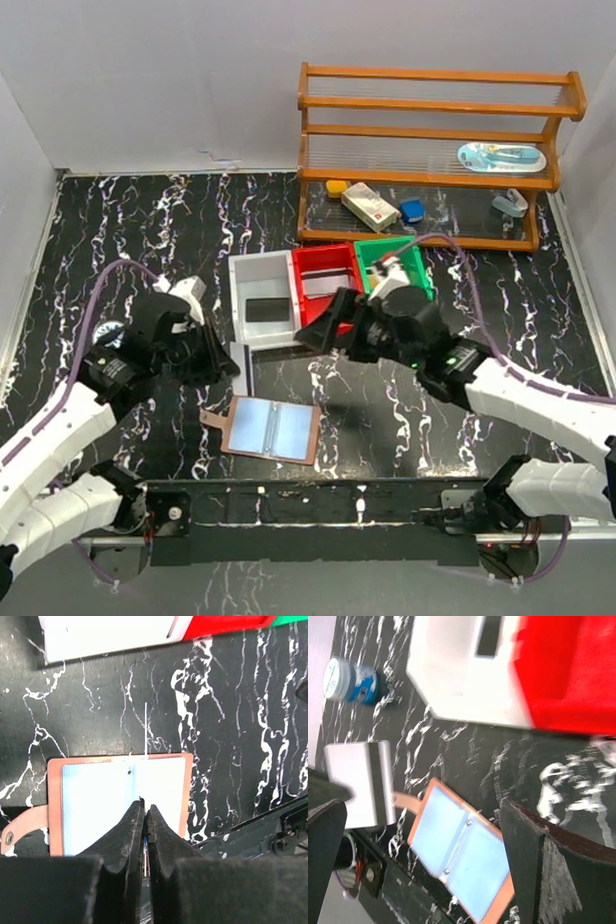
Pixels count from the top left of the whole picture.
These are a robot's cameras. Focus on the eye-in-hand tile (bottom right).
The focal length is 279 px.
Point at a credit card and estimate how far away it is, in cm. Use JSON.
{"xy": [359, 784], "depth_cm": 25.6}
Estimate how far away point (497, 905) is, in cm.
27.9
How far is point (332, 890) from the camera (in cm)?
59.2
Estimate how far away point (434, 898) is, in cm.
35.6
